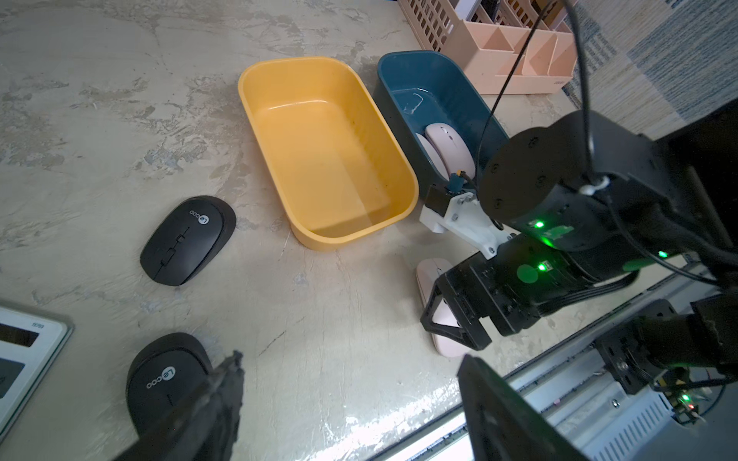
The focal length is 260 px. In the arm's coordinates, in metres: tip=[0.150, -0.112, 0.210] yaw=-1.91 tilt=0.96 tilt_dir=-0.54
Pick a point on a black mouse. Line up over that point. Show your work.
Black mouse: pixel (193, 232)
Where the gripper would land: (306, 364)
Gap right in the image ≈ -0.123 m
Gap up in the image ≈ 0.110 m
Image right, in the arm's axes = (cos(yaw), sin(yaw)) = (cos(-1.91), sin(-1.91)) = (-0.333, -0.943)
Image up, in the arm's axes = (-sin(yaw), cos(yaw)) = (0.943, -0.333)
Move = gap right × image right + gap up × image up = -0.123 × (-0.333, -0.943) + 0.110 × (0.943, -0.333) = (0.145, 0.079) m
New position = tip + move = (0.150, -0.112) + (0.145, 0.079) = (0.295, -0.033) m
Length of the move = √(0.145² + 0.079²) = 0.165 m
Lined up already (within 0.02 m)? 0.165 ≥ 0.02, so no
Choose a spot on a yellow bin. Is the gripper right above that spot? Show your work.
Yellow bin: pixel (336, 162)
Where the gripper would land: (306, 364)
Gap right in the image ≈ 0.020 m
Gap up in the image ≈ 0.239 m
Image right, in the arm's axes = (cos(yaw), sin(yaw)) = (cos(-1.91), sin(-1.91)) = (-0.333, -0.943)
Image up, in the arm's axes = (-sin(yaw), cos(yaw)) = (0.943, -0.333)
Move = gap right × image right + gap up × image up = 0.020 × (-0.333, -0.943) + 0.239 × (0.943, -0.333) = (0.219, -0.098) m
New position = tip + move = (0.150, -0.112) + (0.219, -0.098) = (0.369, -0.210) m
Length of the move = √(0.219² + (-0.098)²) = 0.240 m
Lined up (within 0.02 m)? 0.240 ≥ 0.02, so no
